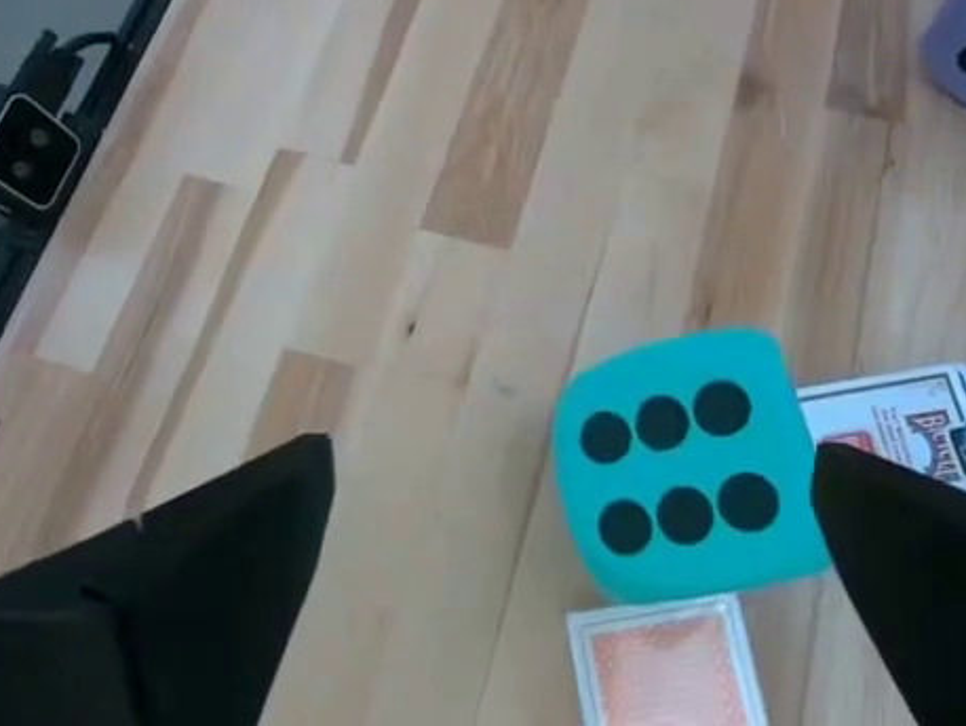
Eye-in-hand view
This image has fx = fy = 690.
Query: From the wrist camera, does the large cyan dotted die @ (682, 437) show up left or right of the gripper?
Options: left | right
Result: right
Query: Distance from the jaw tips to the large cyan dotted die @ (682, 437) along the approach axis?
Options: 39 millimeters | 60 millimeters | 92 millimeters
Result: 92 millimeters
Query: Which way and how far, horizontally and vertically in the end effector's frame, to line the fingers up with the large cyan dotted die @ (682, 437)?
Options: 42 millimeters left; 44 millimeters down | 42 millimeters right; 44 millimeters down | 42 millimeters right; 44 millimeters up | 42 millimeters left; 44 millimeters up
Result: 42 millimeters right; 44 millimeters down
